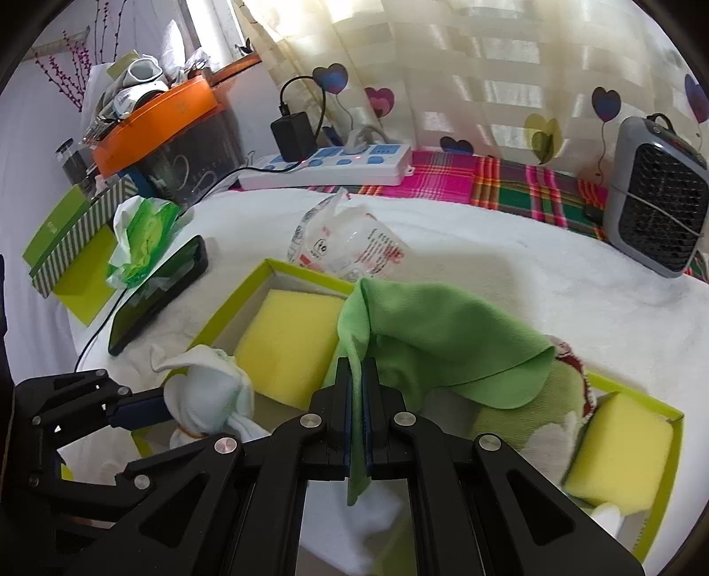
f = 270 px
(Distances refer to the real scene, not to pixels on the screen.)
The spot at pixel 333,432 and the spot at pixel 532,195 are 303 mm apart.
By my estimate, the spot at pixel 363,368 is 110 mm from the camera.
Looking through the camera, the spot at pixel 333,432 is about 74 mm away.
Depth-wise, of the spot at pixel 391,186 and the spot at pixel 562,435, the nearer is the spot at pixel 562,435.
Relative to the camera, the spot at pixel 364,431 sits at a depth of 80 mm.
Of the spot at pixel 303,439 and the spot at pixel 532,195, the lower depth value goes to the spot at pixel 303,439.
